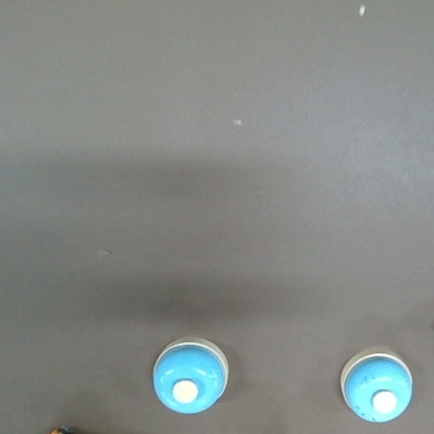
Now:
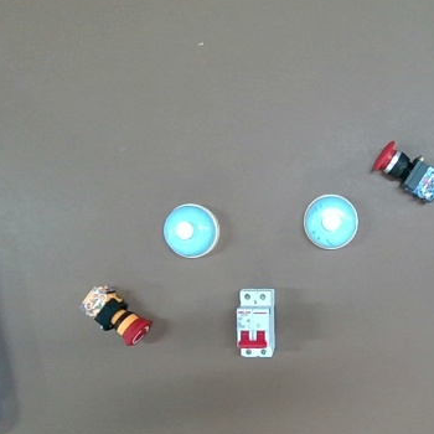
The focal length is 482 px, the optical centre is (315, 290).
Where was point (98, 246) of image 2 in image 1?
[55, 374]
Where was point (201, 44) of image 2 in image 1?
[237, 122]
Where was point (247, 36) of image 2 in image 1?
[305, 123]
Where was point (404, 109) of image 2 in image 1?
out of view
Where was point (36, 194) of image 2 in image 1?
out of view
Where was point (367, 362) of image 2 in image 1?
out of view
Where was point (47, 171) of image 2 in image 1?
out of view
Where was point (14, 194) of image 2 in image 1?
out of view
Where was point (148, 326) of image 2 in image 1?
out of view
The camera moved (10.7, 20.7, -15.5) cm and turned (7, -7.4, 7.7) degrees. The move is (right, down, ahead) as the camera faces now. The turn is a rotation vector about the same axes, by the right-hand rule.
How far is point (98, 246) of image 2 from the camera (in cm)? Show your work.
Match in image 1: (55, 374)
Lens distortion: small
Corrected for the turn = (55, 374) rotated by (-7, 7.4, -7.7) degrees = (140, 459)
Disparity in y = 459 − 246 = 213 px
Pixels from centre = 459 − 290 = 169 px
Depth = (focal length × move down − pixels from centre × move ahead) ÷ disparity = (482 × 20.7 − 169 × (-15.5)) ÷ 213 = (9977.4 − (-2619.5)) ÷ 213 = 12596.9 ÷ 213 = 59.1 cm
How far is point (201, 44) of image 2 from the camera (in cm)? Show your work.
Match in image 1: (237, 122)
Lens distortion: small
Corrected for the turn = (237, 122) rotated by (-7, 7.4, -7.7) degrees = (284, 195)
Disparity in y = 195 − 44 = 151 px
Pixels from centre = 195 − 290 = -95 px
Depth = (focal length × move down − pixels from centre × move ahead) ÷ disparity = (482 × 20.7 − (-95) × (-15.5)) ÷ 151 = (9977.4 − 1472.5) ÷ 151 = 8504.9 ÷ 151 = 56.3 cm
